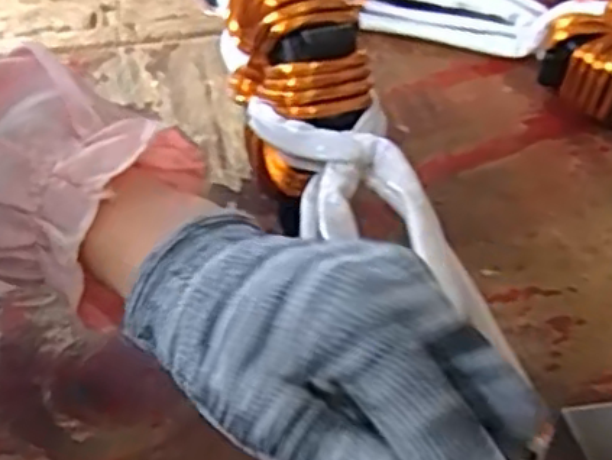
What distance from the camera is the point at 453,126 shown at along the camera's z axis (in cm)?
52.7

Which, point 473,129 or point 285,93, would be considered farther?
point 473,129

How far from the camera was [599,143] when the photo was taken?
20.63 inches

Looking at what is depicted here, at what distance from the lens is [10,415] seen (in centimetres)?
34.6

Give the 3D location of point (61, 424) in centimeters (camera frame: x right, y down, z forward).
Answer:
(-10.6, 8.4, 34.5)

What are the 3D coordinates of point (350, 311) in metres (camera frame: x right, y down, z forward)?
(0.011, 0.020, 0.197)

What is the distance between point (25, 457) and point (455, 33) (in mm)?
416

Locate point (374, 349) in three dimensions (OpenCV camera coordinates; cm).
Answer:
(1.6, 2.8, 19.5)

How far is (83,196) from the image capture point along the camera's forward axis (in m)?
0.262

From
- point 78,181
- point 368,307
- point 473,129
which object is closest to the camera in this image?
point 368,307

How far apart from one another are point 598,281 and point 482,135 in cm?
13.3

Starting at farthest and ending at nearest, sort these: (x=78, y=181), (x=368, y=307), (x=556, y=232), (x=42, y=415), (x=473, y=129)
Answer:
(x=473, y=129), (x=556, y=232), (x=42, y=415), (x=78, y=181), (x=368, y=307)

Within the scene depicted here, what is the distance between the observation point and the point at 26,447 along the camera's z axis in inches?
13.17

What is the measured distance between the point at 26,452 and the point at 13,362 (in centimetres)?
5.2

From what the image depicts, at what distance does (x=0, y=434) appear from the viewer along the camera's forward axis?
1.109ft

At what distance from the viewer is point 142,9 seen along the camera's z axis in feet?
2.159

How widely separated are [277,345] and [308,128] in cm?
18.1

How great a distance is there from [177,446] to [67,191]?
0.423 feet

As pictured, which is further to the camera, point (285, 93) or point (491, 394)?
point (285, 93)

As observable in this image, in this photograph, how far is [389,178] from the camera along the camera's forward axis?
0.351m

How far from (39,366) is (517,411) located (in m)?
0.240

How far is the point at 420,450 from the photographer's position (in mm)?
188

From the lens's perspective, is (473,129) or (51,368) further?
(473,129)
